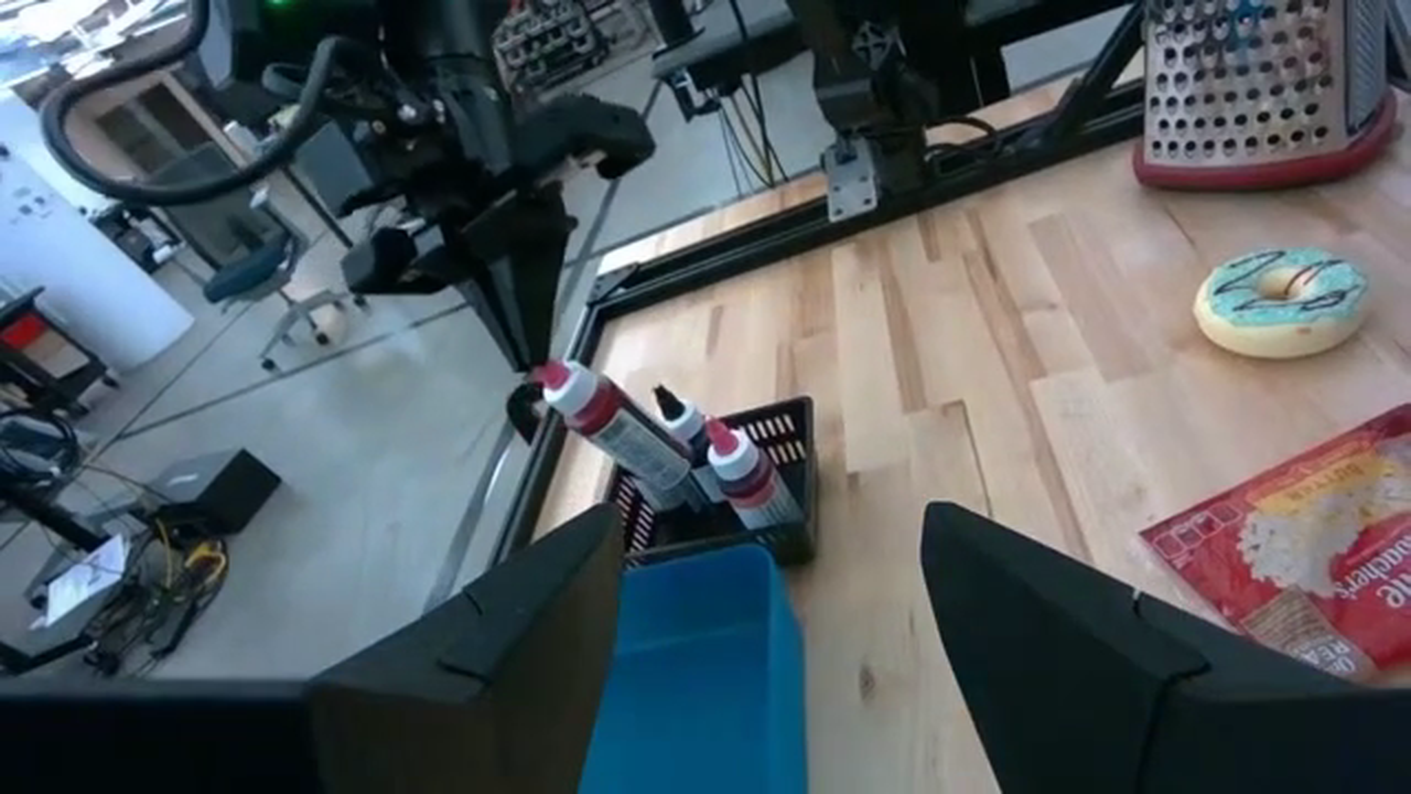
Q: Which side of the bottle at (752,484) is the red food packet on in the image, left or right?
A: Right
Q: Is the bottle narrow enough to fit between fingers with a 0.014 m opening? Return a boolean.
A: False
